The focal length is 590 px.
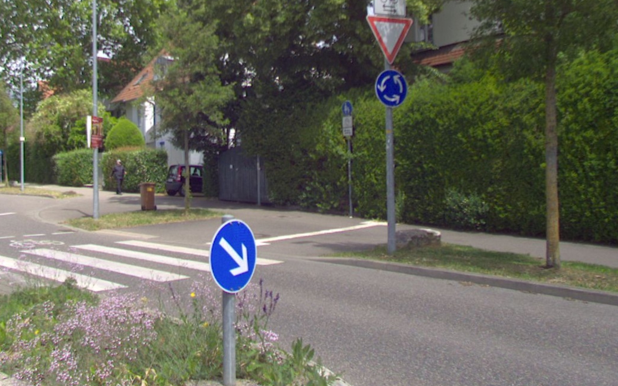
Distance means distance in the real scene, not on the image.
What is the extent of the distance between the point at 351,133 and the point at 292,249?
22.9 feet

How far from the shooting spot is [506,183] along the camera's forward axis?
13440 mm

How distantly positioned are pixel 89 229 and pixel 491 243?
8749 millimetres

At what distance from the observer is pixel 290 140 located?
18.7 meters

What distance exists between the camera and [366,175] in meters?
16.7

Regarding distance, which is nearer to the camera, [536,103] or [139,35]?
[536,103]

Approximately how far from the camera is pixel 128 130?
31.9m

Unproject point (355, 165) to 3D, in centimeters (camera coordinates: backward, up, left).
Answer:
(-1694, 74, -124)

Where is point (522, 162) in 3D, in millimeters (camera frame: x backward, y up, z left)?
(-13051, 632, -4292)

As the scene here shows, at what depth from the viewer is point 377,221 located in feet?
52.7

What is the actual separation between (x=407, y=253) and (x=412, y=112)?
5.66 metres

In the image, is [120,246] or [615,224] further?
[615,224]

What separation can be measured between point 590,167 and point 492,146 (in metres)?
2.07

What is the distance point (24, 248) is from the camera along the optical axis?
1025cm

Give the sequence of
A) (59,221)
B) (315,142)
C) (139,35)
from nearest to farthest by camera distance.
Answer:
(59,221), (315,142), (139,35)

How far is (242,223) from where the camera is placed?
15.7 m

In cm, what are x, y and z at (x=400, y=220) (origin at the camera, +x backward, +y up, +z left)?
(-1573, -64, -223)

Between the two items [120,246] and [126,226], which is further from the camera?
[126,226]

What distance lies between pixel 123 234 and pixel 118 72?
38590 millimetres

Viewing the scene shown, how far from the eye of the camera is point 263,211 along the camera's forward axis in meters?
19.6

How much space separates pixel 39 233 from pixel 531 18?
10574 mm

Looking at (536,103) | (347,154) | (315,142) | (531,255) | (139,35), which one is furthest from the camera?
(139,35)

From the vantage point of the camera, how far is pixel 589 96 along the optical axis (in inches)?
470
